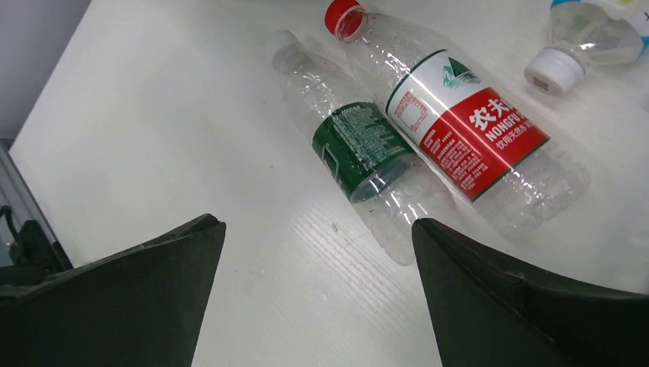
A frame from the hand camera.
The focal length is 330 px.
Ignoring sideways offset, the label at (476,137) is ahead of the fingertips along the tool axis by 7 cm.
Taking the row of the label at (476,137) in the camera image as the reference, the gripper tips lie below it.
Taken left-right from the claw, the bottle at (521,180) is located 12 cm to the right.
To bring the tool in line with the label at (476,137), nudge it right.
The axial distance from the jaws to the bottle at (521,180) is 4 cm.
